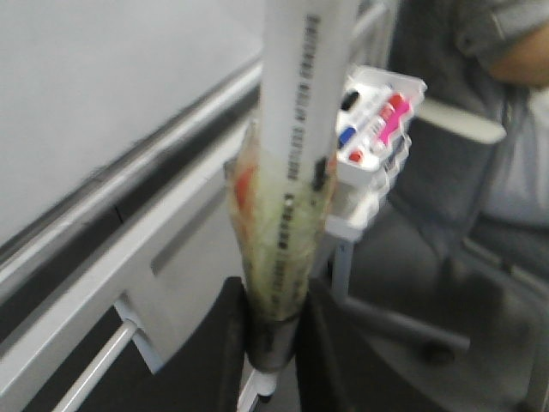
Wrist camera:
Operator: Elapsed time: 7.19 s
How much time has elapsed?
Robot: 7.19 s
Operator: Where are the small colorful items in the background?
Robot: They are in a white basket.
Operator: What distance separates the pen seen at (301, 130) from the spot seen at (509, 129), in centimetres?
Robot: 54.5 cm.
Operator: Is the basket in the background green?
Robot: No, it's white.
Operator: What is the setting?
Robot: It looks like an indoor room, with a large pale board or panel on the left.
